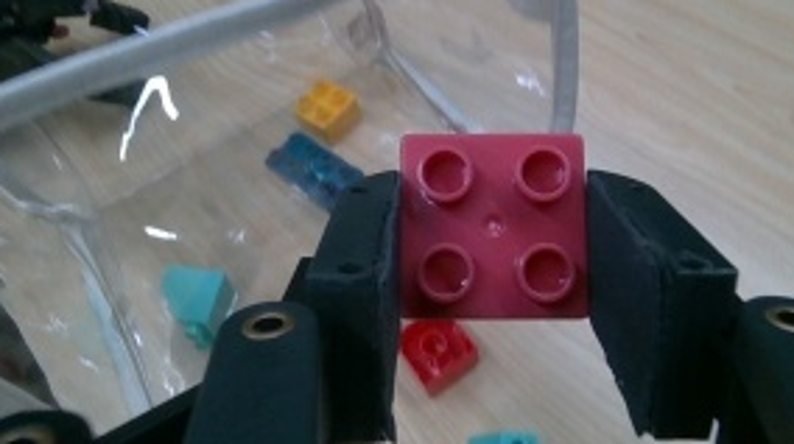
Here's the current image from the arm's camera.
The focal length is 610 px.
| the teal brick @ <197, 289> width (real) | 3.0cm |
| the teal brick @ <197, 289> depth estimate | 31.4cm |
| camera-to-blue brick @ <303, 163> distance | 38.2cm |
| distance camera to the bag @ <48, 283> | 36.7cm |
